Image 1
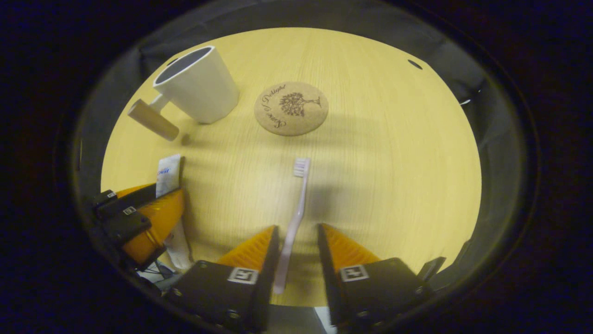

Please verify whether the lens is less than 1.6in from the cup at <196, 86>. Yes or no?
No
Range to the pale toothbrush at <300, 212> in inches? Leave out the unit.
5.9
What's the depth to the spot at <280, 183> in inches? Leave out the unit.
6.2
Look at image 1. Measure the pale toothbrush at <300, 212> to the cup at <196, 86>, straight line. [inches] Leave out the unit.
7.0
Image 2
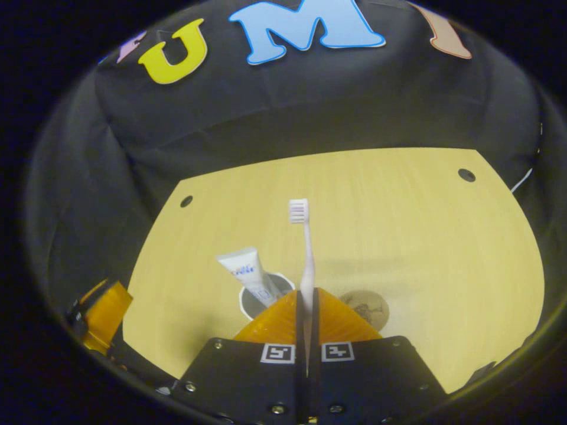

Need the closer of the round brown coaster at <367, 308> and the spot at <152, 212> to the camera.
round brown coaster at <367, 308>
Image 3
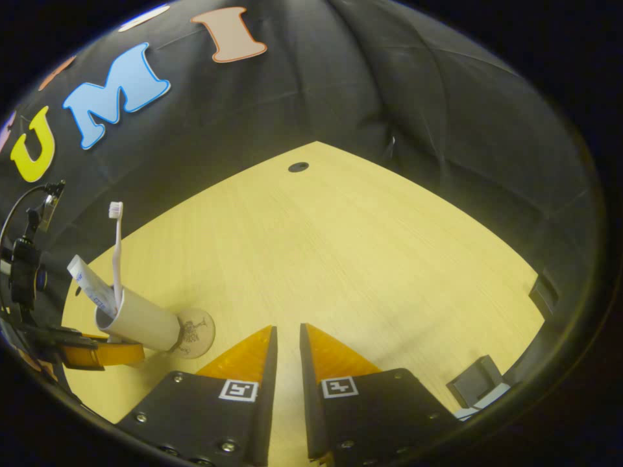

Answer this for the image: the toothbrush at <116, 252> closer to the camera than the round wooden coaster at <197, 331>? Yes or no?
Yes
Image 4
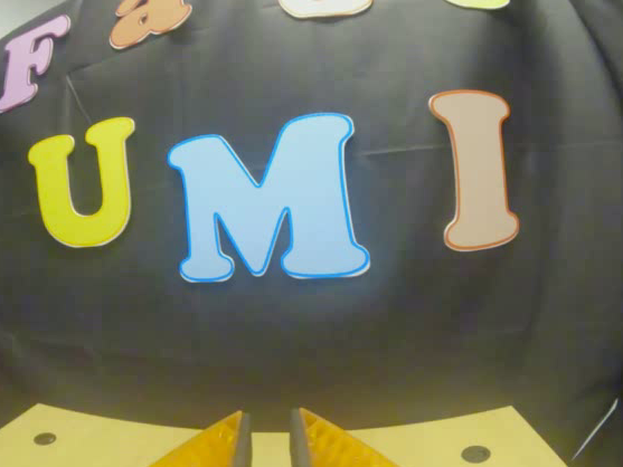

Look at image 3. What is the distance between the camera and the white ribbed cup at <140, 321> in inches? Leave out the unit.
5.8
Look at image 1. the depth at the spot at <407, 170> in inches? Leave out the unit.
5.9
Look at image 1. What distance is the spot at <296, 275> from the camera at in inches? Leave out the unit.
5.6
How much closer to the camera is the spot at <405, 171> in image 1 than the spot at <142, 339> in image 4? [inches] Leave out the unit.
18.8
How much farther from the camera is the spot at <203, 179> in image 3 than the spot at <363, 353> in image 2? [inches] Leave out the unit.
20.0
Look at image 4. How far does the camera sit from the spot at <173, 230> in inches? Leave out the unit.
24.2
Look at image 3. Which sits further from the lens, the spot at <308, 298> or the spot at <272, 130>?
spot at <272, 130>
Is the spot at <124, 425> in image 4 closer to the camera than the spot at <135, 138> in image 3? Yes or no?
No
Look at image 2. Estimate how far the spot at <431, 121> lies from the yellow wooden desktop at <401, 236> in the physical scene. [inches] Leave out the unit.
15.4
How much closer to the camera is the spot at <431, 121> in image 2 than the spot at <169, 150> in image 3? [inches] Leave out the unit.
3.4
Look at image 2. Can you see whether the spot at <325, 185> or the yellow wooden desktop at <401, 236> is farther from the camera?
spot at <325, 185>
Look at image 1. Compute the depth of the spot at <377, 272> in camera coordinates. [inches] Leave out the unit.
2.4
